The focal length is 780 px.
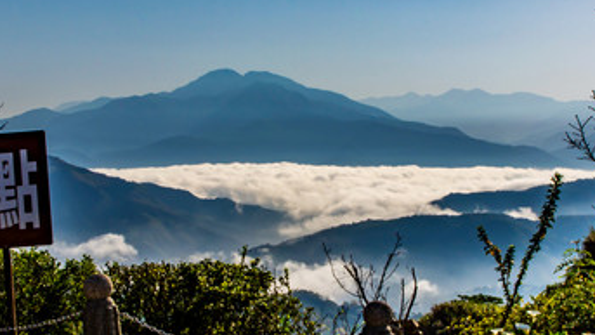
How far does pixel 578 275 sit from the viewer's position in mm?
9003

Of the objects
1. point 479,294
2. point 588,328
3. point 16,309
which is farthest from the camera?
point 479,294

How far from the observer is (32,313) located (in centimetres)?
933

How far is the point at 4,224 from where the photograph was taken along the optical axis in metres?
8.70

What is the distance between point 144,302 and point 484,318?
384cm

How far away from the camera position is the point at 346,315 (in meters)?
9.52

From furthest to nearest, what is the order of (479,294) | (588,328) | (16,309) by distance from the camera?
(479,294) > (16,309) > (588,328)

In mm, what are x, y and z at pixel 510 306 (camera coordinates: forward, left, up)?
(8679, -2402, -1564)

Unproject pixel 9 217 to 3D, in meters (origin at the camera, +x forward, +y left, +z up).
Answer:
(8.71, 3.25, -0.57)

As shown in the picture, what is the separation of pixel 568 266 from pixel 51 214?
6.45m

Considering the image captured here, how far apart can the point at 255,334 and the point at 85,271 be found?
2.51m

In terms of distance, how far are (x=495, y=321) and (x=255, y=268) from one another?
110 inches

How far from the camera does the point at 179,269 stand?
8730mm

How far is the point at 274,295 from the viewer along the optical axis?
8.87 m

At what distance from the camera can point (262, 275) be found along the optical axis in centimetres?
893

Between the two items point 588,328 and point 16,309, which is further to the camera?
point 16,309

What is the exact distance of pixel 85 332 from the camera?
7.55m

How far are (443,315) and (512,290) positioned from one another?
12.9 metres

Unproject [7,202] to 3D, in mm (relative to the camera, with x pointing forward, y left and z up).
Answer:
(8715, 3268, -393)

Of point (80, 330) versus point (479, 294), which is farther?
point (479, 294)

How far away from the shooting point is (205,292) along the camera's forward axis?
856 cm

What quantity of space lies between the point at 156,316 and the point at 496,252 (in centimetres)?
407
